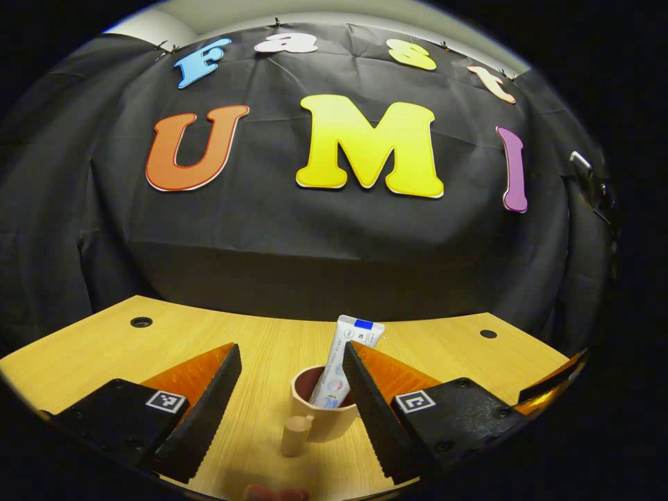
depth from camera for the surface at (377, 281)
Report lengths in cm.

48.8 cm.

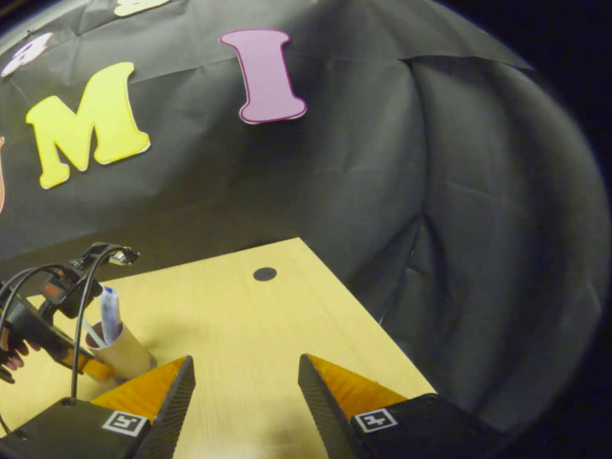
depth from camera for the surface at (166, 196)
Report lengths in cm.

49.0 cm.

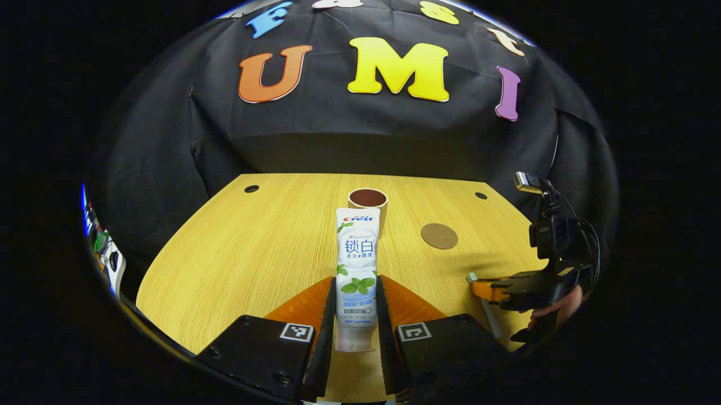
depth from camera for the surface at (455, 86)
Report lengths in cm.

41.5 cm.

